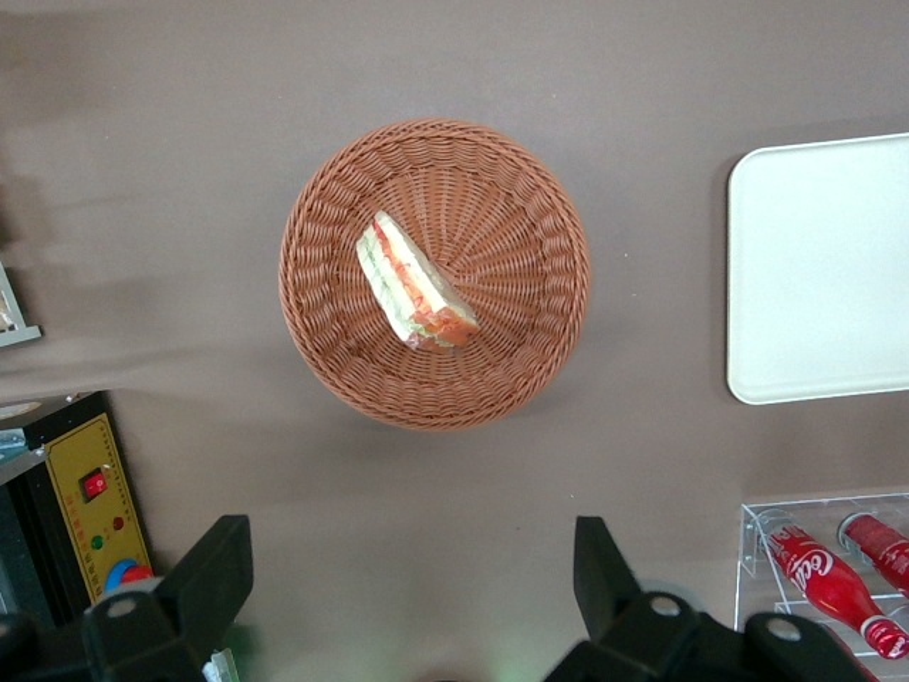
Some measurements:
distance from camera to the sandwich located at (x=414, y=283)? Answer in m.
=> Approximately 0.469 m.
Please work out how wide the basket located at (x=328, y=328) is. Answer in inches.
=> Maybe 11.5 in.
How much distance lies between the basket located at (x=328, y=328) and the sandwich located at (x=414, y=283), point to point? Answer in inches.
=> Around 5.4 in.
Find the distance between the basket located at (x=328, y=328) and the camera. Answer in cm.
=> Roughly 56.1 cm from the viewpoint.
